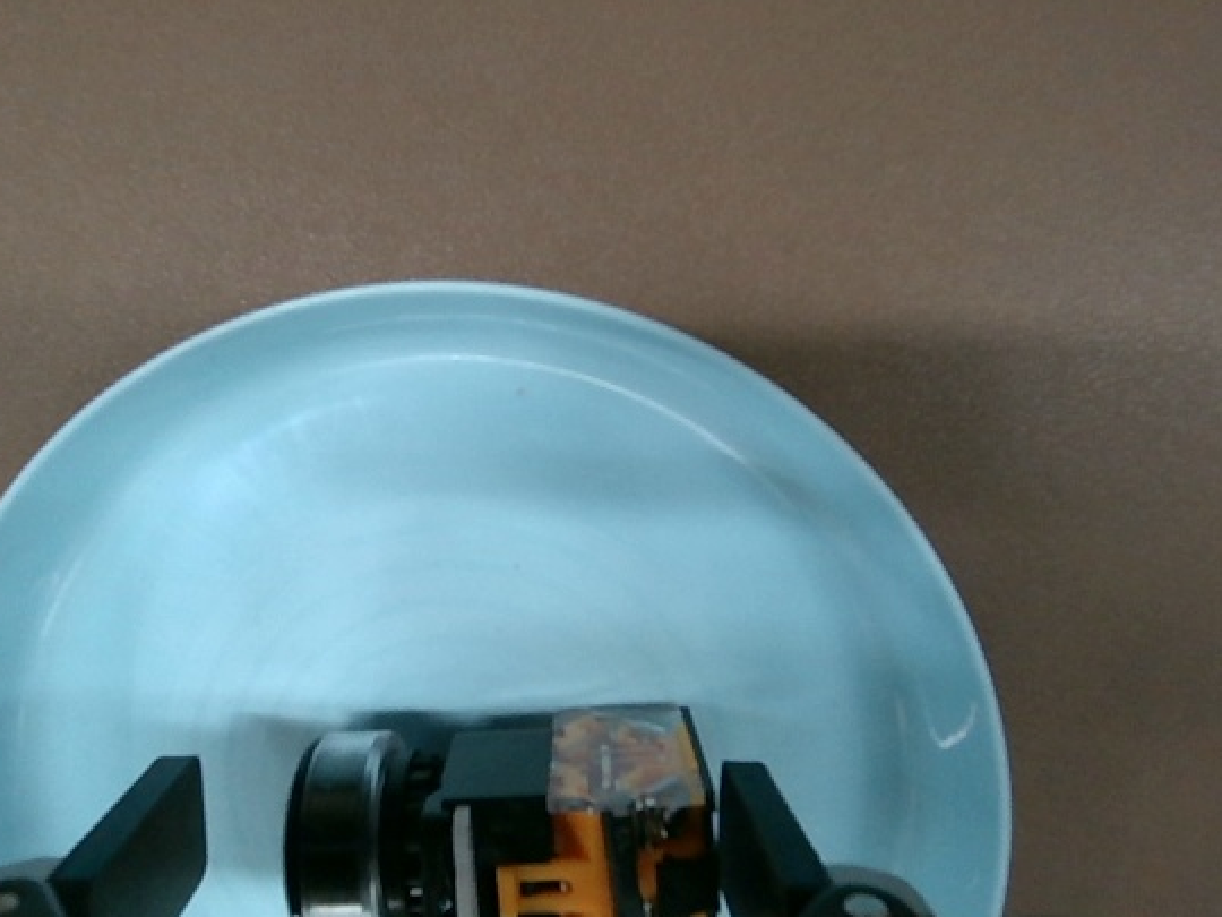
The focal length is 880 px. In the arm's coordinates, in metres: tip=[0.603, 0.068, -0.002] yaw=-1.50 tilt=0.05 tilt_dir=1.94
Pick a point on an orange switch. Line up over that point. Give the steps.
Orange switch: pixel (523, 843)
Where the gripper would land: (461, 810)
Gap right in the image ≈ 0.014 m
Gap up in the image ≈ 0.011 m, ignoring height (the point only appears below the landing spot because of the viewpoint)
Image right, in the arm's axes = (cos(yaw), sin(yaw)) = (cos(-1.50), sin(-1.50)) = (0.071, -0.997)
Image up, in the arm's axes = (-sin(yaw), cos(yaw)) = (0.997, 0.071)
Move = gap right × image right + gap up × image up = 0.014 × (0.071, -0.997) + 0.011 × (0.997, 0.071) = (0.012, -0.013) m
Target = tip + move = (0.603, 0.068) + (0.012, -0.013) = (0.615, 0.055) m
Length of the move = √(0.012² + (-0.013)²) = 0.018 m
Lined up before the move (within 0.02 m)? 0.018 < 0.02, so yes
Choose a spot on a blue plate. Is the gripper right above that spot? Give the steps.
Blue plate: pixel (467, 515)
Where the gripper would land: (461, 810)
Gap right in the image ≈ 0.003 m
Gap up in the image ≈ 0.057 m
Image right, in the arm's axes = (cos(yaw), sin(yaw)) = (cos(-1.50), sin(-1.50)) = (0.071, -0.997)
Image up, in the arm's axes = (-sin(yaw), cos(yaw)) = (0.997, 0.071)
Move = gap right × image right + gap up × image up = 0.003 × (0.071, -0.997) + 0.057 × (0.997, 0.071) = (0.057, 0.001) m
Target = tip + move = (0.603, 0.068) + (0.057, 0.001) = (0.660, 0.069) m
Length of the move = √(0.057² + 0.001²) = 0.057 m
Lined up (within 0.02 m)? 0.057 ≥ 0.02, so no
